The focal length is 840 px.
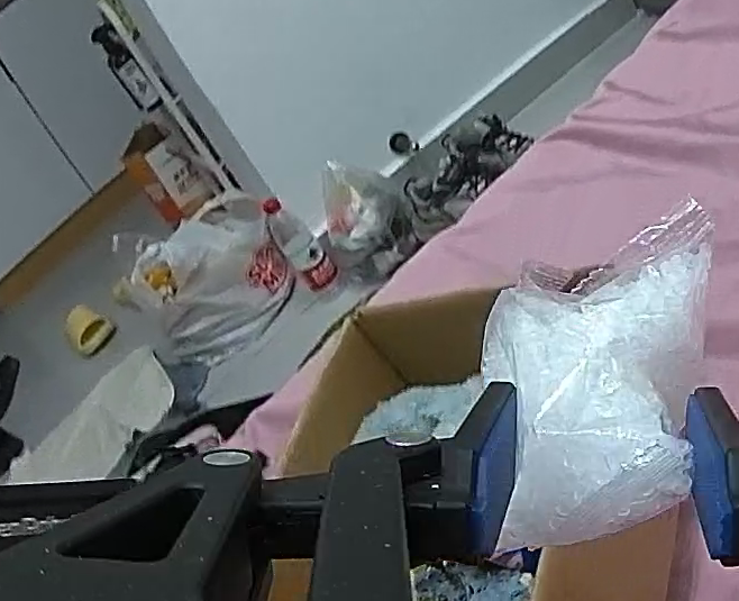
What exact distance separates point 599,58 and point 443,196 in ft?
1.861

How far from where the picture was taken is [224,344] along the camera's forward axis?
157.5 cm

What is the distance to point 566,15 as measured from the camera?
167.6cm

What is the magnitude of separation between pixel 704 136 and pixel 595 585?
1.149 ft

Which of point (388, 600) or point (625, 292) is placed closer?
point (388, 600)

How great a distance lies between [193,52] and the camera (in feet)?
4.556

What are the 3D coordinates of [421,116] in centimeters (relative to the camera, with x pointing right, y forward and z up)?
(9.7, 161.1, 35.6)

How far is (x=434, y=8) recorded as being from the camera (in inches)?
60.68

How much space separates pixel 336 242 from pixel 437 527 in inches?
54.84

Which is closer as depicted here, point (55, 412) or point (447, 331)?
point (447, 331)

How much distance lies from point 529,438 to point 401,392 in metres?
0.272

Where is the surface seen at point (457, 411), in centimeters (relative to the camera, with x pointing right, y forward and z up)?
(3.9, 38.0, -5.0)

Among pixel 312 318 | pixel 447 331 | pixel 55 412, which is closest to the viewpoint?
pixel 447 331

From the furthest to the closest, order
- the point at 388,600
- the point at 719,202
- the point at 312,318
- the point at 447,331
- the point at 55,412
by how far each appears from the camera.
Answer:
1. the point at 55,412
2. the point at 312,318
3. the point at 719,202
4. the point at 447,331
5. the point at 388,600

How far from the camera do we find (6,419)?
196.4 cm

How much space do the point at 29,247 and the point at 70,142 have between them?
1.146 ft

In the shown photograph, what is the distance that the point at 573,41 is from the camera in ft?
5.530

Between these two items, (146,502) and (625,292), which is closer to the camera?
(146,502)

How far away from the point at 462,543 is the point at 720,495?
3.3 centimetres

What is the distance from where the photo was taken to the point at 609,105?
61.4 cm

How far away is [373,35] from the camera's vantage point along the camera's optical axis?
1510 mm

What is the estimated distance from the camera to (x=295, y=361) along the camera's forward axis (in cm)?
146.1

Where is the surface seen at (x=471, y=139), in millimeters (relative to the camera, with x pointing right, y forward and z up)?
(171, 1416, 275)
